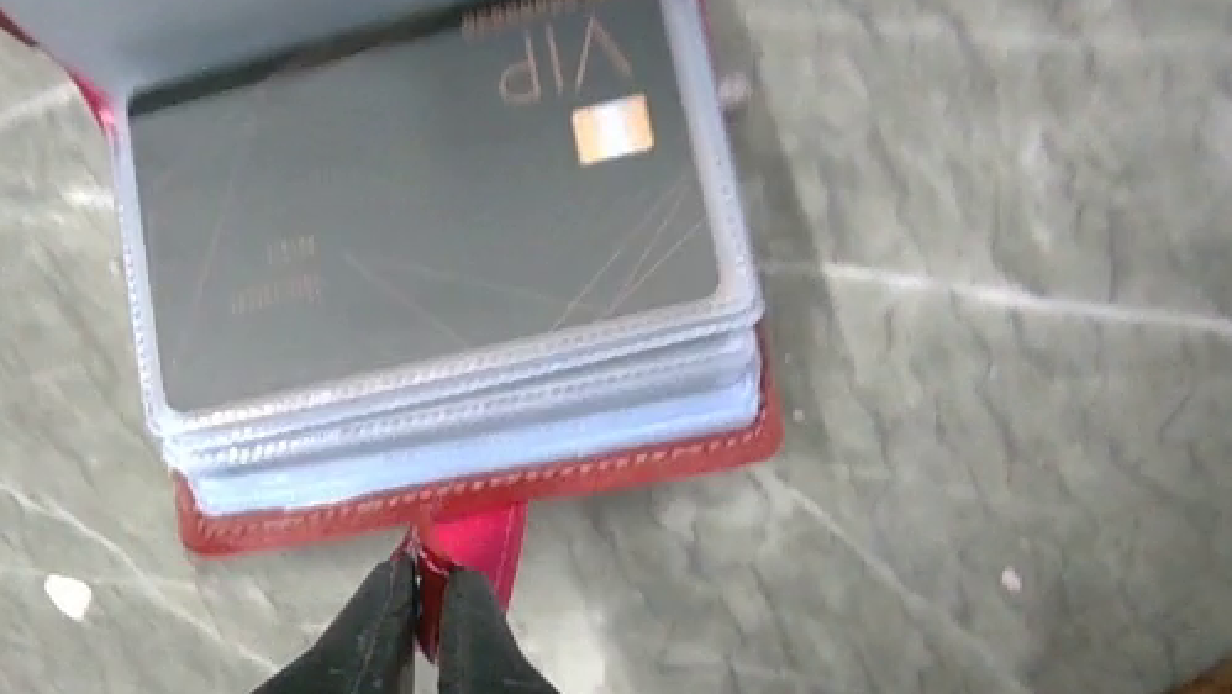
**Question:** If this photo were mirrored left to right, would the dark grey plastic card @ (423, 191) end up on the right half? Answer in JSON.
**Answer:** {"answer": "yes"}

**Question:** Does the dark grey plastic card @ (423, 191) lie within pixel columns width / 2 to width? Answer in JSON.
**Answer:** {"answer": "no"}

